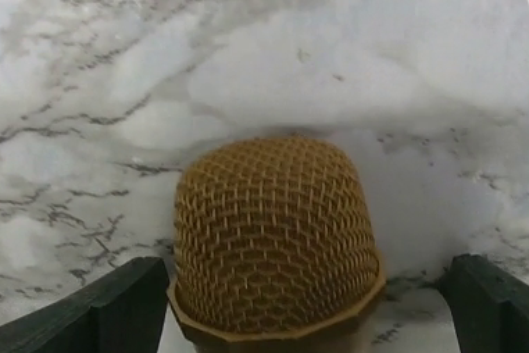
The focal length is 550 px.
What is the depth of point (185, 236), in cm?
12.2
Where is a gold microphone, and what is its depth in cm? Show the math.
Location: (278, 285)
Edges: (183, 332), (370, 332)
Size in the image = 370 - 183 = 187 px
Real size ≈ 4.2 cm
Distance from the camera = focal length * real size / size in the image = 550 * 4.2 / 187 = 12.4 cm
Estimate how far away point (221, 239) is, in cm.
11.6
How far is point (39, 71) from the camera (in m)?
0.138
